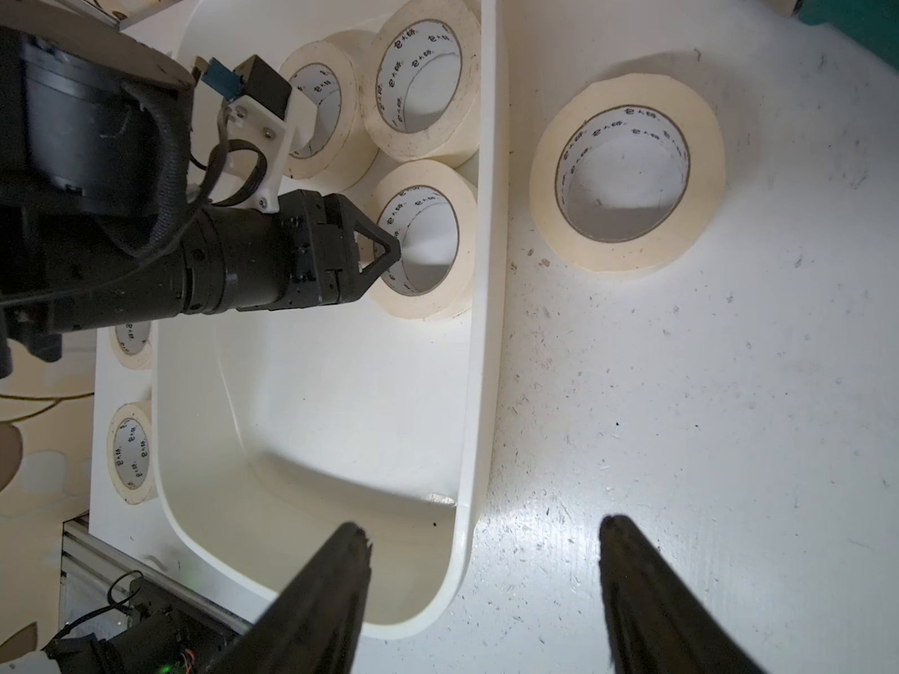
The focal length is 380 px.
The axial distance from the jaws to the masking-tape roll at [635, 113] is 21.3 cm.
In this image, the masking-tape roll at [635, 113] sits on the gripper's right.
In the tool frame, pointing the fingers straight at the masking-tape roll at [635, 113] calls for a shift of 9.6 cm to the right and 9.6 cm up.
